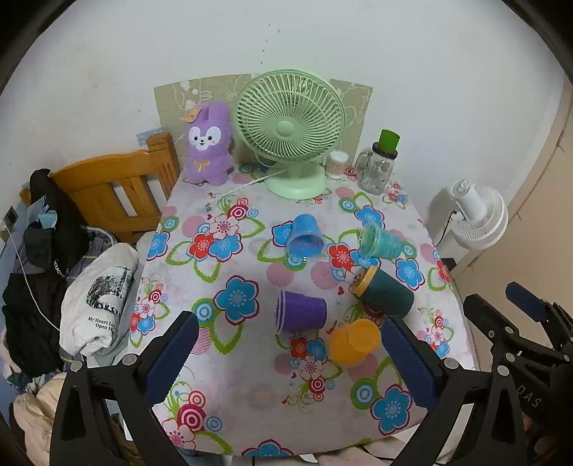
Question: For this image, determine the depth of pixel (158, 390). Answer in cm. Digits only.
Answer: 6.1

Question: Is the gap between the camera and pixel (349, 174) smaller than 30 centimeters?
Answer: No

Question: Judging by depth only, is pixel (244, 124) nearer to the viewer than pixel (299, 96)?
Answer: No

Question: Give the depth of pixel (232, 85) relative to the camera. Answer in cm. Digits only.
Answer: 43.6

